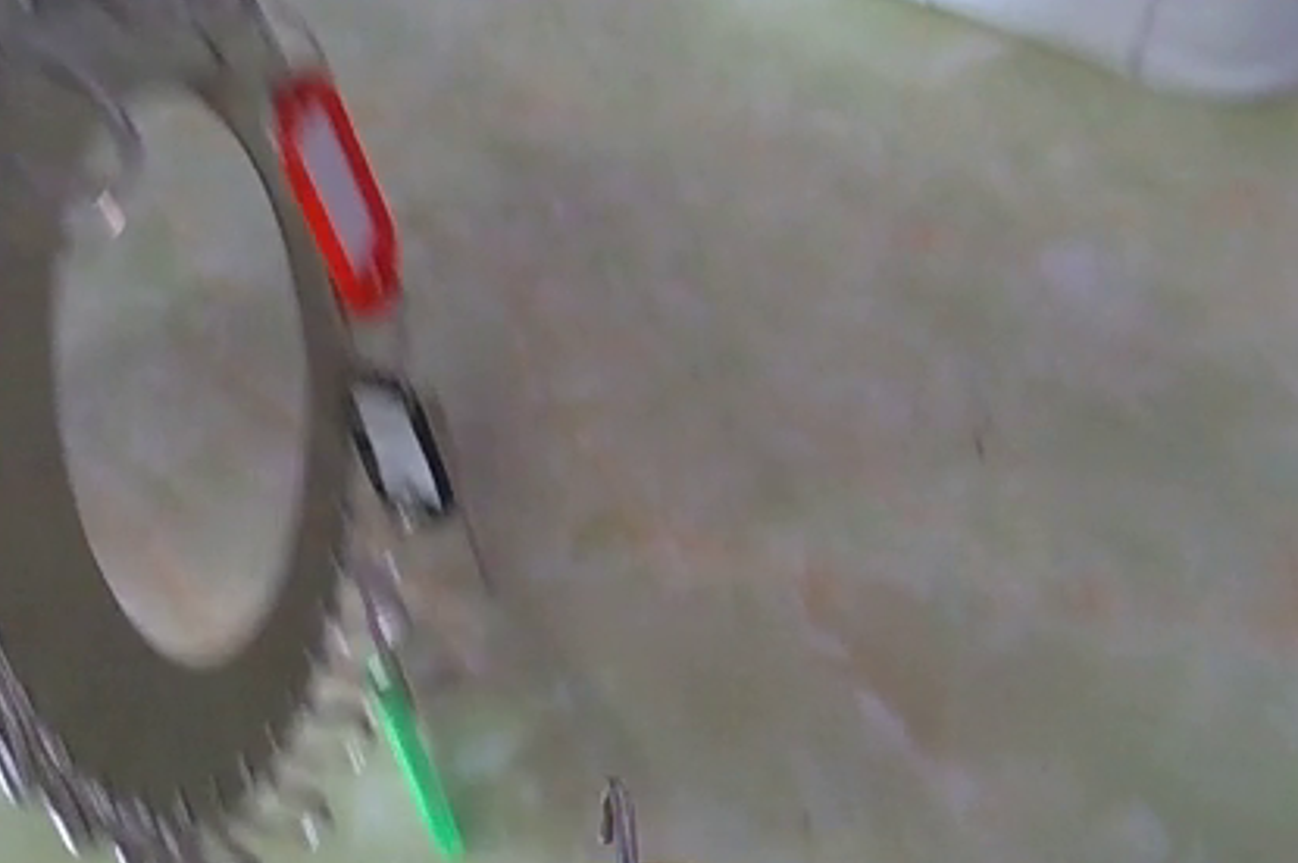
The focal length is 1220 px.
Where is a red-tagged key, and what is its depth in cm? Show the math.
Pixel: (329, 170)
Edge pixels: (305, 208), (375, 179)
Size in pixels = sqrt((375 - 305)^2 + (208 - 179)^2) = 76 px
True size ≈ 1.3 cm
Distance from the camera = focal length * true size / size in pixels = 1220 * 1.3 / 76 = 20.9 cm
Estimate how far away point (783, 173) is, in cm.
38.4
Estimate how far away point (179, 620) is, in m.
0.315
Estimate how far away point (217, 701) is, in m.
0.176
